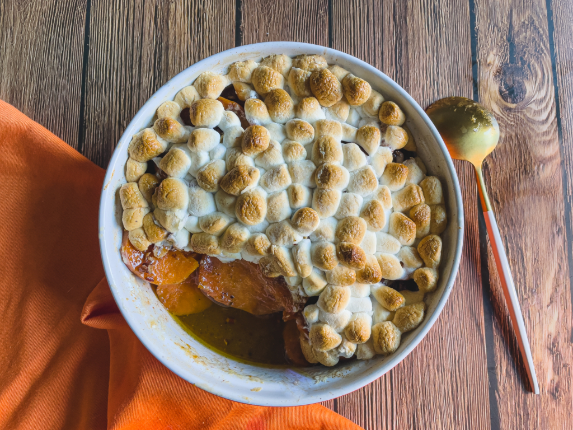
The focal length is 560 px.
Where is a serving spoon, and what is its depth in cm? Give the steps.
Location: (474, 147)
Edges: (455, 97), (538, 392)
Size in pixels = sqrt((538 - 455)**2 + (392 - 97)**2) = 306 px
True size ~ 21.5 cm
Depth = focal length * true size / size in pixels = 560 * 21.5 / 306 = 39.3 cm
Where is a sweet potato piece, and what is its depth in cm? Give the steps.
Location: (244, 288)
Edges: (198, 269), (303, 305)
Size in pixels = sqrt((303 - 198)**2 + (305 - 269)**2) = 111 px
True size ~ 7.2 cm
Depth = focal length * true size / size in pixels = 560 * 7.2 / 111 = 36.3 cm
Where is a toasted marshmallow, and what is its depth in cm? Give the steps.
Location: (240, 180)
Edges: (221, 187), (258, 172)
Size in pixels = sqrt((258 - 221)**2 + (187 - 172)**2) = 40 px
True size ~ 2.3 cm
Depth = focal length * true size / size in pixels = 560 * 2.3 / 40 = 32.2 cm
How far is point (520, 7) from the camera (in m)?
0.417
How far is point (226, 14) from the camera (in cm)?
40.6
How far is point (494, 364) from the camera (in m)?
0.395
